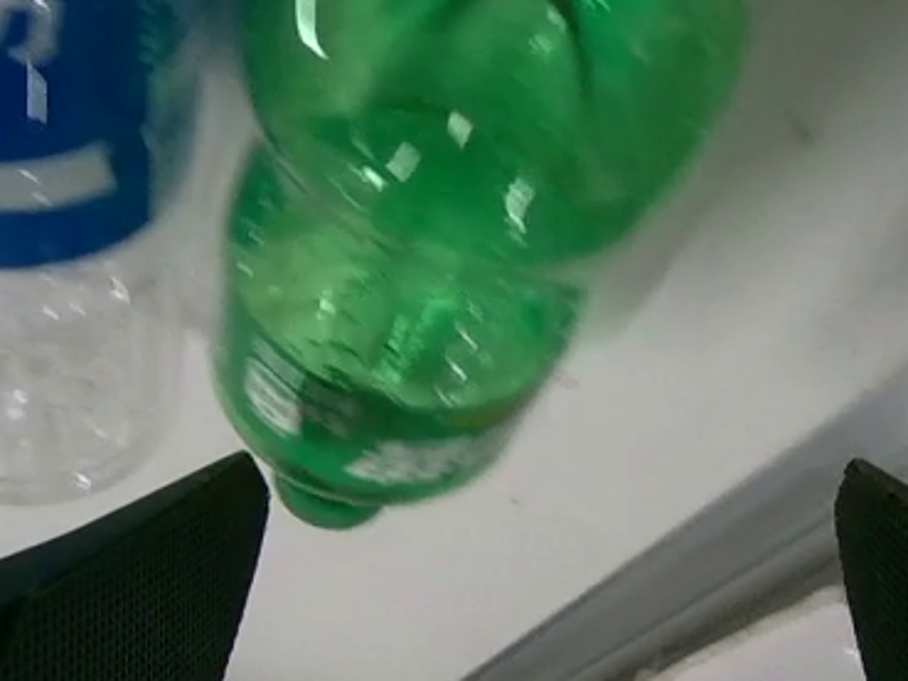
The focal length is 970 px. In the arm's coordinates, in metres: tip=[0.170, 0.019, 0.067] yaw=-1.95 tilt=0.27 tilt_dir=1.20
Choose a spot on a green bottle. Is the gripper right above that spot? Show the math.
Green bottle: pixel (454, 202)
Going straight down, the gripper lands at: (640, 216)
Gap right in the picture ≈ -0.016 m
Gap up in the picture ≈ 0.042 m
Picture right, in the arm's axes = (cos(yaw), sin(yaw)) = (cos(-1.95), sin(-1.95)) = (-0.370, -0.929)
Picture up, in the arm's axes = (-sin(yaw), cos(yaw)) = (0.929, -0.370)
Move = gap right × picture right + gap up × picture up = -0.016 × (-0.370, -0.929) + 0.042 × (0.929, -0.370) = (0.045, -0.001) m
Goal = tip + move = (0.170, 0.019) + (0.045, -0.001) = (0.215, 0.018) m
Length of the move = √(0.045² + (-0.001)²) = 0.045 m
Lined up (within 0.02 m)? 0.045 ≥ 0.02, so no
